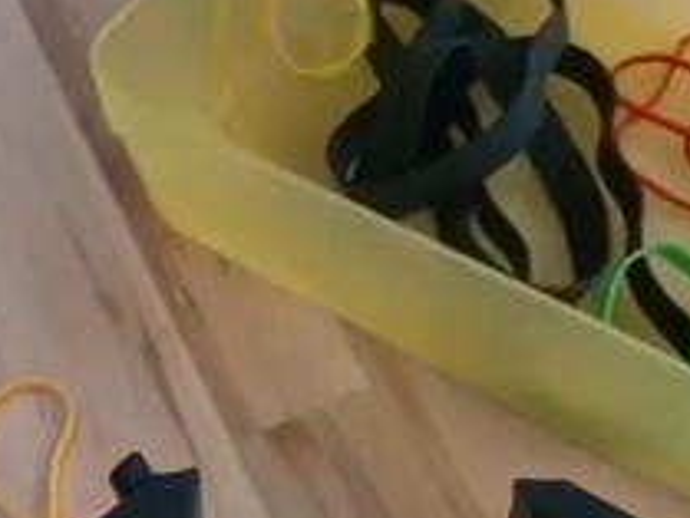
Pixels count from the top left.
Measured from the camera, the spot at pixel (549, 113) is 35.3 cm away.
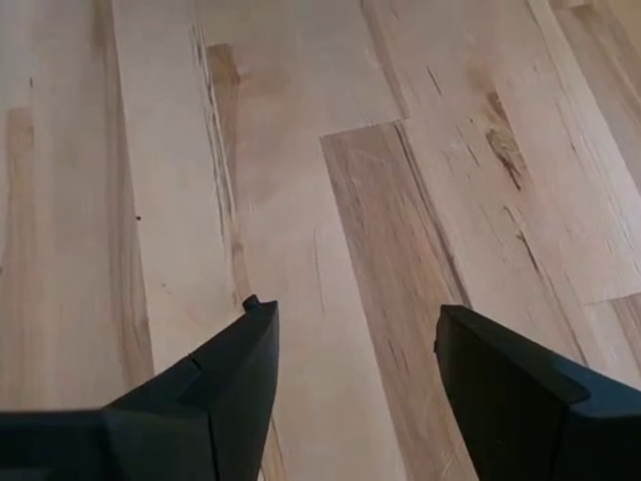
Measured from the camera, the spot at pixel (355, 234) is 19.0 cm away.
